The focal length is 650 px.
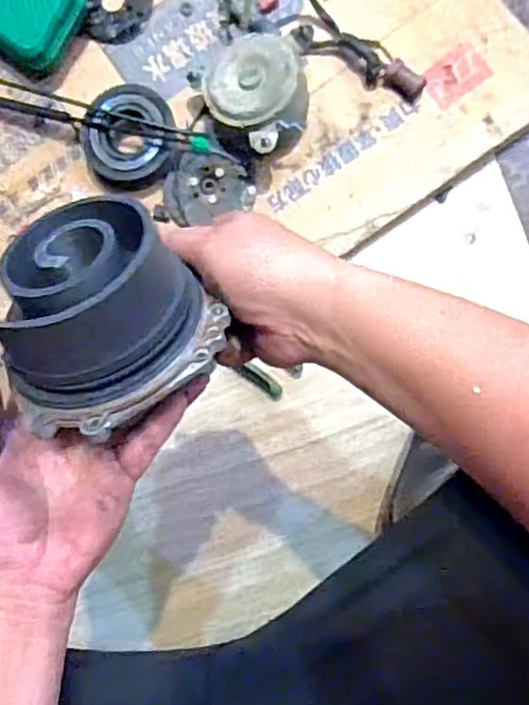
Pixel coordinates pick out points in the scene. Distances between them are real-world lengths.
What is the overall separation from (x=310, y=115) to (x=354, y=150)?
63mm

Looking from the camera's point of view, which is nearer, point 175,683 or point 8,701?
point 8,701

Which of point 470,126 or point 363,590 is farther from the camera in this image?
point 470,126

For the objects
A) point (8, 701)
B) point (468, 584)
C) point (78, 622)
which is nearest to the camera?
point (8, 701)

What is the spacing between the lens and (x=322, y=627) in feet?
1.169

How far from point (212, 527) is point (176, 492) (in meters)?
0.059

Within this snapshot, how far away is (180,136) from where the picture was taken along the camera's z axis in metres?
0.746

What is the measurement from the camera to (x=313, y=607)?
1.180ft

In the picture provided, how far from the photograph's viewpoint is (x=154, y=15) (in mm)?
782

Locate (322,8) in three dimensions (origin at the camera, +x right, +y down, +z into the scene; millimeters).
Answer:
(58, -372, 763)

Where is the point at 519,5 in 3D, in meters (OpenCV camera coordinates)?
(0.271, -0.372, 0.788)

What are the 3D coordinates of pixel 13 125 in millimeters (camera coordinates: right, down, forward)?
(-301, -269, 772)

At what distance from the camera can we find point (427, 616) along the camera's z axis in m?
0.349

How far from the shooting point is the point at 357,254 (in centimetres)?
74.3

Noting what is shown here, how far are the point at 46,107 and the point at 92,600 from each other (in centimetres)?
57.5

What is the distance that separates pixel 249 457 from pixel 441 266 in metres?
0.297

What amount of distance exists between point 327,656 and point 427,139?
579 mm

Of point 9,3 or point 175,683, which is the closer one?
point 175,683

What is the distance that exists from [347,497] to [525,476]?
1.507ft

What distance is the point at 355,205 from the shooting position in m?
0.754

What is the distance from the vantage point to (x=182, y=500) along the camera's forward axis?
73.4 centimetres

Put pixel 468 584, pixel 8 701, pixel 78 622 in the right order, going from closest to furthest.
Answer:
pixel 8 701 < pixel 468 584 < pixel 78 622

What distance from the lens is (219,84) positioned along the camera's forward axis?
71.3 cm
